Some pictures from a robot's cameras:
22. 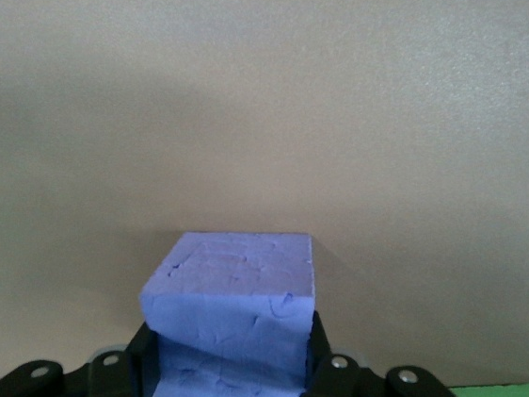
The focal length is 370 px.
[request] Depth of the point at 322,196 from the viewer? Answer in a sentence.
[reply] The point at 322,196 has a depth from the camera of 0.170m.
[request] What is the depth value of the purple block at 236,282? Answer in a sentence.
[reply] The estimated depth of the purple block at 236,282 from the camera is 0.132m.
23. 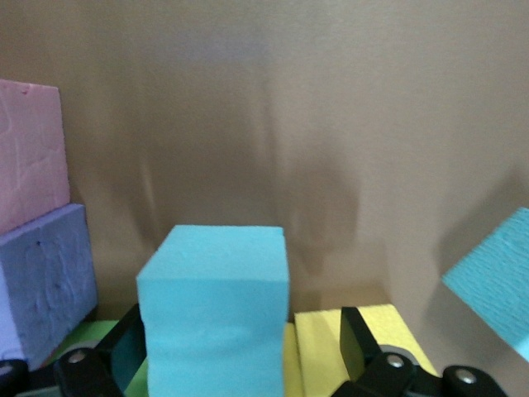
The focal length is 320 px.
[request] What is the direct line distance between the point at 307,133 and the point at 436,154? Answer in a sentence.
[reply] The estimated distance from the point at 436,154 to the point at 307,133 is 0.068m.
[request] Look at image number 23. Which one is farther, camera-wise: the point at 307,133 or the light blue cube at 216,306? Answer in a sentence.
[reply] Of the point at 307,133 and the light blue cube at 216,306, the more remote from the camera is the point at 307,133.
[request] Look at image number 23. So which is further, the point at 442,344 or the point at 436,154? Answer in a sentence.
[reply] Of the point at 442,344 and the point at 436,154, the camera is farther from the point at 442,344.
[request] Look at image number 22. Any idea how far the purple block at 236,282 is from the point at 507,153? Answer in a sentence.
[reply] Measured in 3D, the distance from the purple block at 236,282 to the point at 507,153 is 0.129m.
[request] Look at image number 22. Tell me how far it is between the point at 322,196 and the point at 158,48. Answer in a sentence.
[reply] From the point at 322,196 to the point at 158,48 it is 0.098m.
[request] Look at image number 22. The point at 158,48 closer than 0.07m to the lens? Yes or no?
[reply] No
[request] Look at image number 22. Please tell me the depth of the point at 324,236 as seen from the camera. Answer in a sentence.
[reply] The z-distance from the camera to the point at 324,236 is 0.175m.
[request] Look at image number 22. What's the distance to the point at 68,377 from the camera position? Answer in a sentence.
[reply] The depth of the point at 68,377 is 0.111m.
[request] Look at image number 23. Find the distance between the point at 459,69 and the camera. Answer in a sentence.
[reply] The point at 459,69 lies at roughly 0.154m from the camera.
